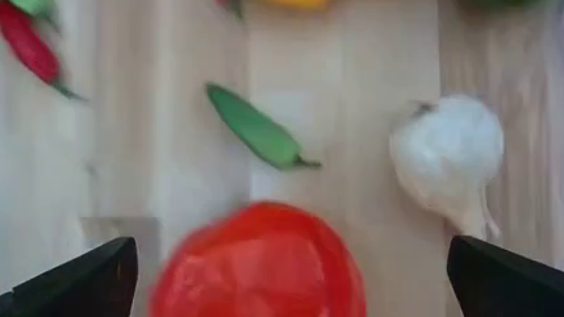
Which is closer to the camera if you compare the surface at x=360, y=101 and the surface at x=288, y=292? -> the surface at x=288, y=292
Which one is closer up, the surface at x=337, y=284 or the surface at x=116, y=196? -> the surface at x=337, y=284
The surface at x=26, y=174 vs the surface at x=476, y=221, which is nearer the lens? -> the surface at x=476, y=221
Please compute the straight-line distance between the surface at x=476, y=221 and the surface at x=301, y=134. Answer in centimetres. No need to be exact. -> 8 centimetres
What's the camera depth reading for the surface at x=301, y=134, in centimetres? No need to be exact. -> 20 centimetres
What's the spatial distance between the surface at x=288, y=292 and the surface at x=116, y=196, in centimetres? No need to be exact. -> 11 centimetres
